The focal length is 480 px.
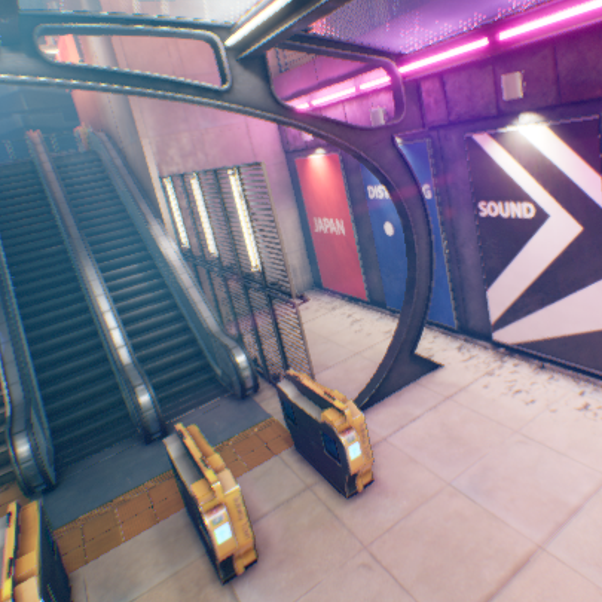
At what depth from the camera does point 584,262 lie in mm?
7280

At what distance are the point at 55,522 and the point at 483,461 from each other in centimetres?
681

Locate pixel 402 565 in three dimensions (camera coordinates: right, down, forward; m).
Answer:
(1.25, 3.10, 6.00)

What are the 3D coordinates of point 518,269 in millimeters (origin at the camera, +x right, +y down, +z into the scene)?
(4119, -602, 8550)

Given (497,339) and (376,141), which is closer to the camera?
(376,141)

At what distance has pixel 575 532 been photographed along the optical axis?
567 centimetres

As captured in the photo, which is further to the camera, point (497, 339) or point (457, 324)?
point (457, 324)

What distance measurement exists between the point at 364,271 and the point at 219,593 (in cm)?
895

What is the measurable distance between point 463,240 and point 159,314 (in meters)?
8.10

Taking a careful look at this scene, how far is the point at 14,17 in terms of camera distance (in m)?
4.75

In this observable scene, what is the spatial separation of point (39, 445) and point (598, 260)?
985 centimetres

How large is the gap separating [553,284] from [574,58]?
12.3 ft

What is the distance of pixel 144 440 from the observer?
33.5 feet

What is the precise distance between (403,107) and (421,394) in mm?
5430

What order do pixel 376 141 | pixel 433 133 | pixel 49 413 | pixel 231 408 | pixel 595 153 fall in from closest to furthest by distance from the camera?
pixel 595 153
pixel 376 141
pixel 433 133
pixel 231 408
pixel 49 413

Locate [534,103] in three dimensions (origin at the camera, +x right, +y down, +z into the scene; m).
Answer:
(3.85, -3.25, 7.09)

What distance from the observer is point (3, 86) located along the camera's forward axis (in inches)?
1638

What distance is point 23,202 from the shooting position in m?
15.8

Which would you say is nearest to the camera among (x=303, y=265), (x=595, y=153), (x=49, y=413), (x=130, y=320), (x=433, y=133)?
(x=595, y=153)

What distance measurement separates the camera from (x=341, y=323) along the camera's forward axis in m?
13.4

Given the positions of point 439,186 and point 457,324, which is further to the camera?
point 457,324

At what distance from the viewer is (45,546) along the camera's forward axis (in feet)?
20.9

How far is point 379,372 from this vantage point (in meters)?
9.33
